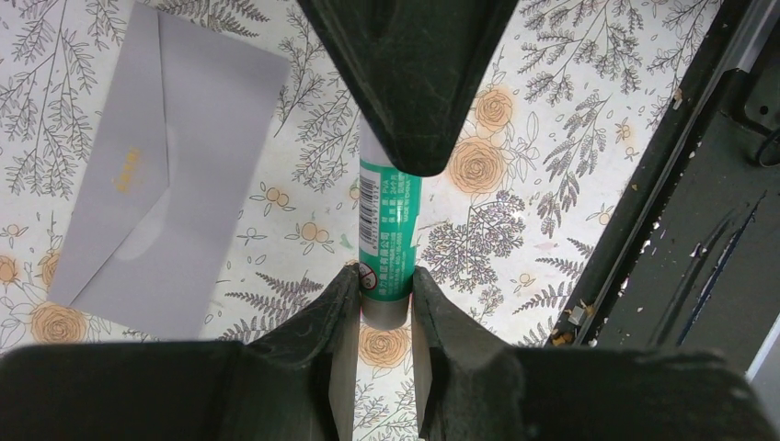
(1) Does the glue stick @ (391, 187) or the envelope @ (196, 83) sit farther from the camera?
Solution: the envelope
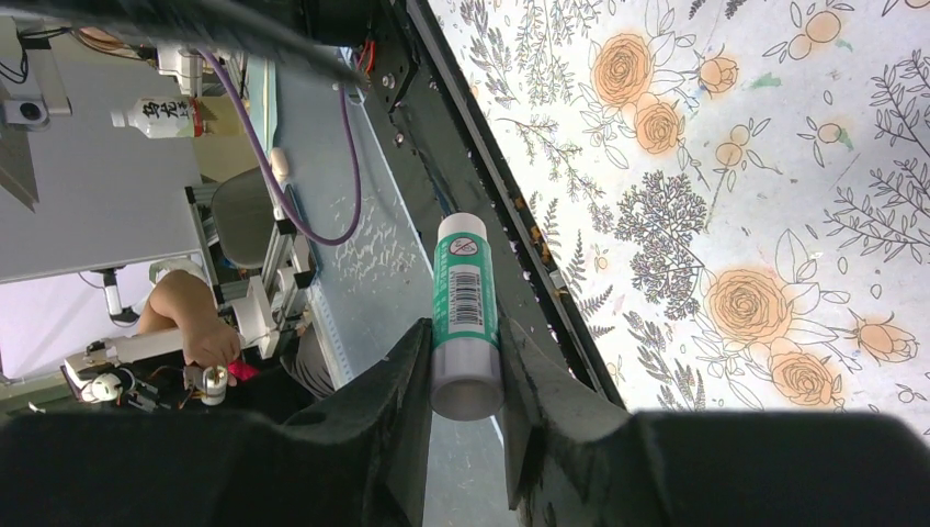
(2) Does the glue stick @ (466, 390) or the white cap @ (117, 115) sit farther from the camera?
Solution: the white cap
